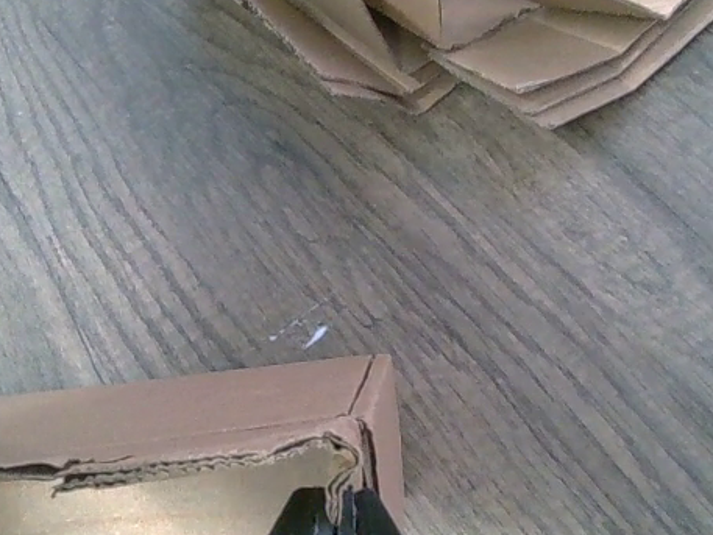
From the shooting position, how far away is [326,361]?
8.89 inches

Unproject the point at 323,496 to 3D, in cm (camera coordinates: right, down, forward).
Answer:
(-0.5, 3.3, 8.6)

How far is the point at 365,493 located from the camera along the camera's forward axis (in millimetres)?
87

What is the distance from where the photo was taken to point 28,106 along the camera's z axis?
1.028 feet

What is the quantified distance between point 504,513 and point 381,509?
13.9cm

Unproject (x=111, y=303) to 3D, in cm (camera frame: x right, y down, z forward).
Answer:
(-10.6, 1.6, 25.7)

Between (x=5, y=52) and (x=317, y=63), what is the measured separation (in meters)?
0.21

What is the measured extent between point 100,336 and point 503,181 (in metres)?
0.18

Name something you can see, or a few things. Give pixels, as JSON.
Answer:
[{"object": "paper box", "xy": [139, 446]}]

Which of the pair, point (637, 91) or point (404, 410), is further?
point (637, 91)

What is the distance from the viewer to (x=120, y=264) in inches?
10.41

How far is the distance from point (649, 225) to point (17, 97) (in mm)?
312

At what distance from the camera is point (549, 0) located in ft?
0.89

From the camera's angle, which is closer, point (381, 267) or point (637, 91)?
point (381, 267)

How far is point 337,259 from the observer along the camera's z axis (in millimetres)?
253

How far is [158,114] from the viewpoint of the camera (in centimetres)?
29.9

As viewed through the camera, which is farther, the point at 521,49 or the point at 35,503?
the point at 521,49

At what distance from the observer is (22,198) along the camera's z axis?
0.944 ft
